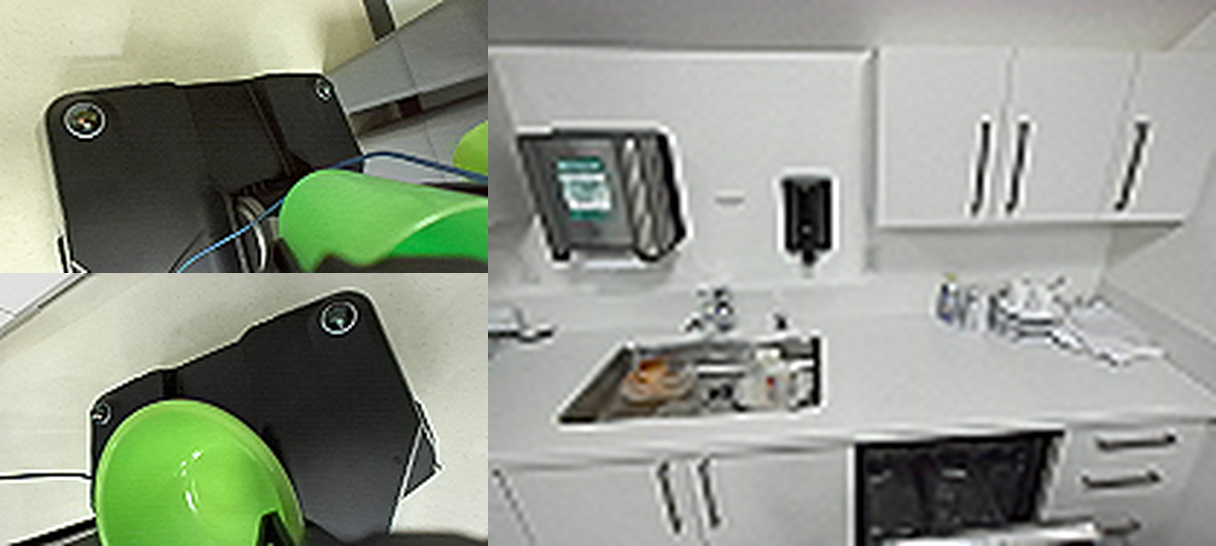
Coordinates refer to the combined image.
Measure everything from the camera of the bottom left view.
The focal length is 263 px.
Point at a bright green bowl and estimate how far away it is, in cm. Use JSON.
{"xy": [196, 480], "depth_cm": 17.4}
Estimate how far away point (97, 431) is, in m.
0.61
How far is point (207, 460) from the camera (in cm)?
17.0
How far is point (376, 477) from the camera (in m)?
0.36
